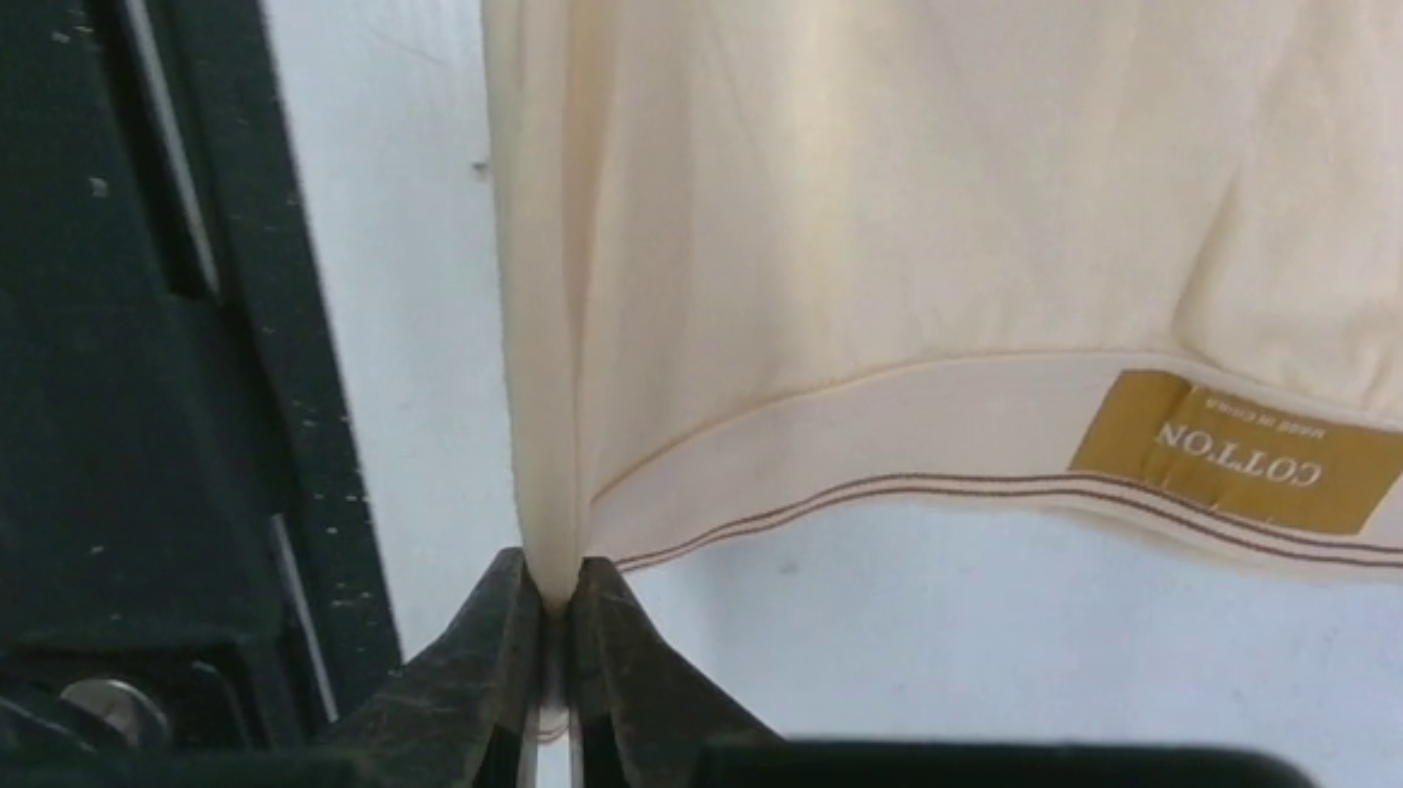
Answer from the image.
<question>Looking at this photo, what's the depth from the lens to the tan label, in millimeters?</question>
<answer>200 millimeters from the camera.</answer>
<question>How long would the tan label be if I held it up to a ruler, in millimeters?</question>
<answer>58 millimeters or so.</answer>
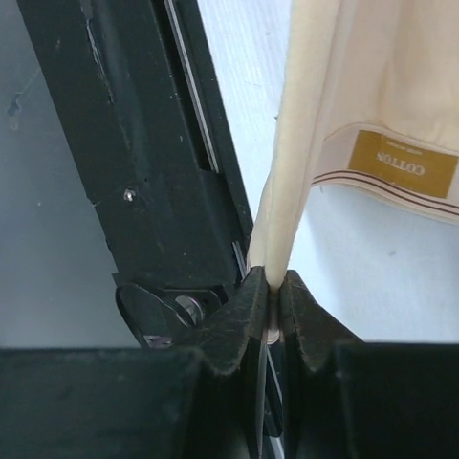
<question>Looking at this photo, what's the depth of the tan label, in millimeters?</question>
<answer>220 millimeters from the camera.</answer>
